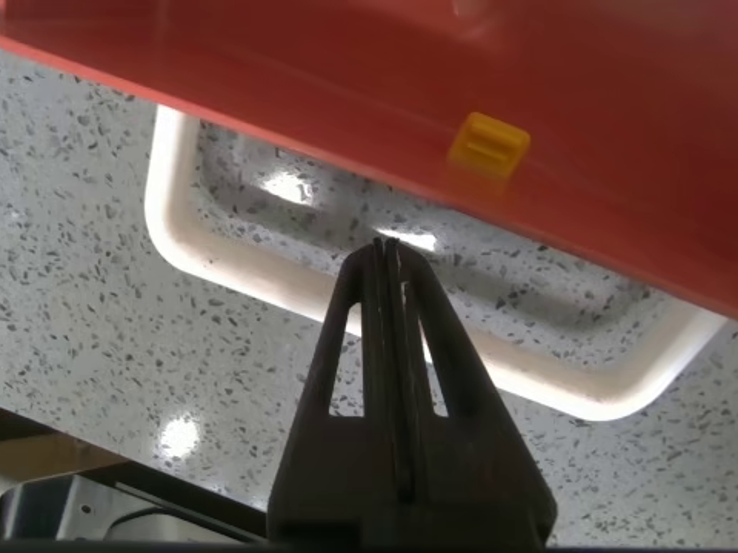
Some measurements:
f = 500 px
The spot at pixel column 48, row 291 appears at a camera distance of 18 cm.
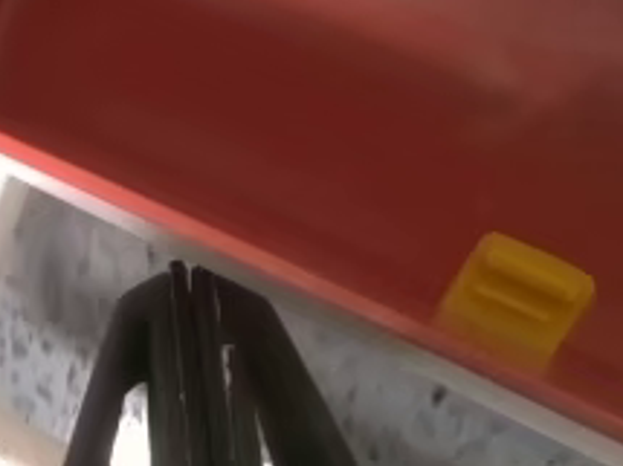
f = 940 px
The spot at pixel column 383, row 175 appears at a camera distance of 15 cm.
